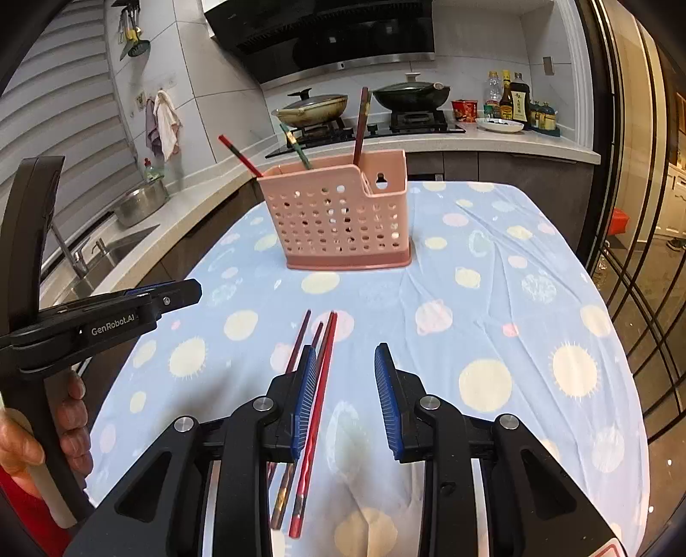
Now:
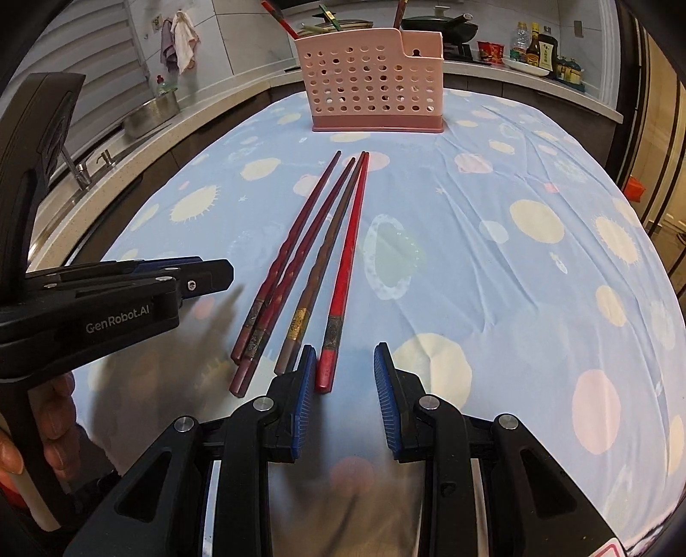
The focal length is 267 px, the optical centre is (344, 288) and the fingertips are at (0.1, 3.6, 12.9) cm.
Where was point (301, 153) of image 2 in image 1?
[276, 306]
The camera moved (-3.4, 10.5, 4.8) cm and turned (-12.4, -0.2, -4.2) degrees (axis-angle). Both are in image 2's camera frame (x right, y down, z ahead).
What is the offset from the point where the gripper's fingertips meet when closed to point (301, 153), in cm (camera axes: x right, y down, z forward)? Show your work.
Same point in image 1: (276, 306)
Lens distortion: too large to triangulate
Estimated depth ≈ 28.4 cm
Right of the camera ≈ -5.1 cm
Down from the camera ≈ -16.0 cm
From the fingertips = (right, down, depth) - fingertips = (-5.1, -16.0, 28.4) - (0.1, 3.6, 12.9) = (-5.2, -19.6, 15.5) cm
If I closed now, would that point be between the fingertips? no
